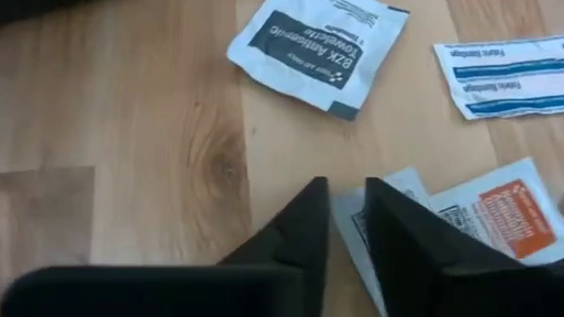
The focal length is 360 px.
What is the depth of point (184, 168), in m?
0.108
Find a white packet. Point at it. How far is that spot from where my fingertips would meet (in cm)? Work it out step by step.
Where the fingertips would meet: pixel (348, 196), depth ≈ 11.0 cm
White packet: pixel (311, 46), depth ≈ 12.7 cm
Ahead = object depth - fingertip depth = 12.7 - 11.0 = 1.7 cm
Right of the fingertips ≈ -1.2 cm
Down from the fingertips ≈ -5.0 cm
Distance = √(ahead² + right² + down²) = √(1.7² + (-1.2)² + (-5.0)²) = 5.4 cm
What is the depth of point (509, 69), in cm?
14.2
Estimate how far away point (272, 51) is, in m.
0.124
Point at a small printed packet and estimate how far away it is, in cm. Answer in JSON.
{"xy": [559, 74], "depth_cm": 14.6}
